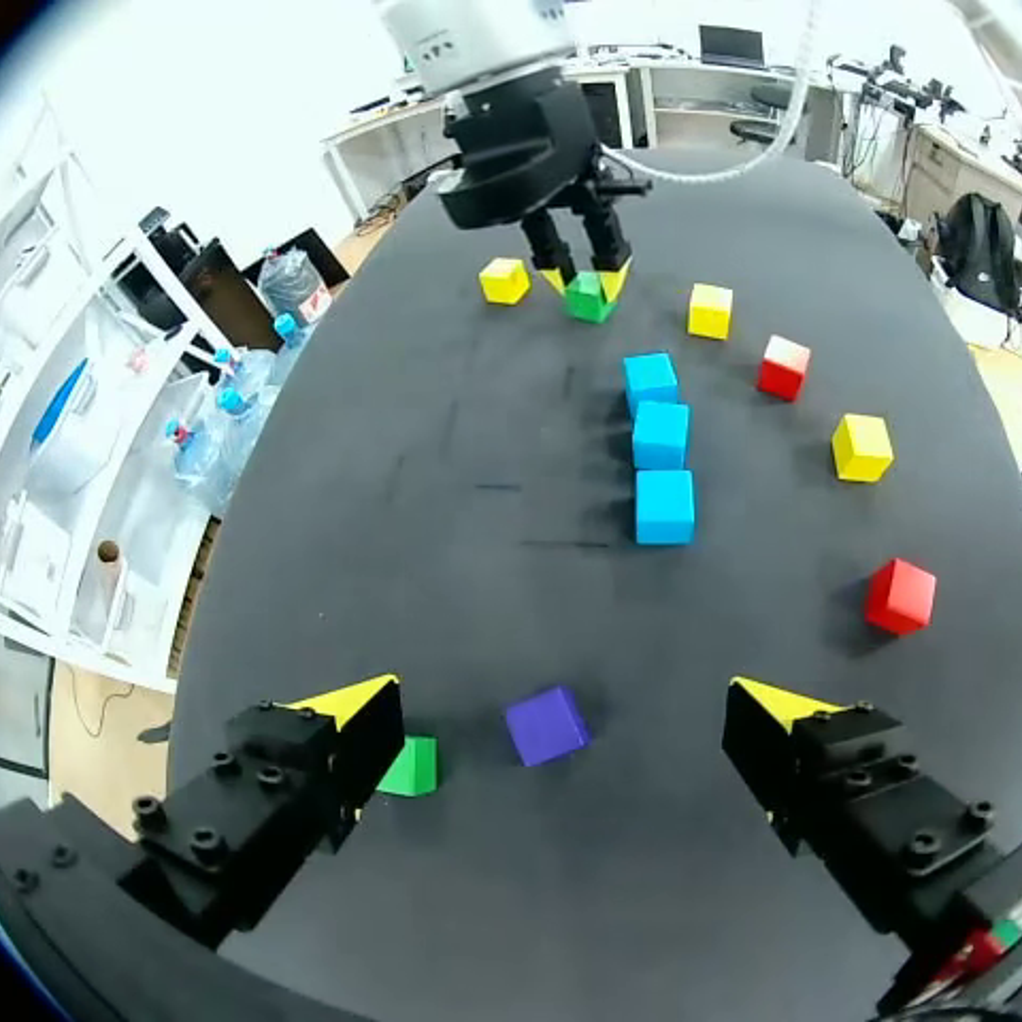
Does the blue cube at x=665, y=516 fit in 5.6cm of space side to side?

yes

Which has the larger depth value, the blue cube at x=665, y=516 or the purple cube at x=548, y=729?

blue cube

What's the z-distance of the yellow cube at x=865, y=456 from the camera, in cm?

21.9

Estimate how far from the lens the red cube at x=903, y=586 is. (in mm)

182

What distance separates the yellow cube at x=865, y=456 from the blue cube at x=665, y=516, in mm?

132

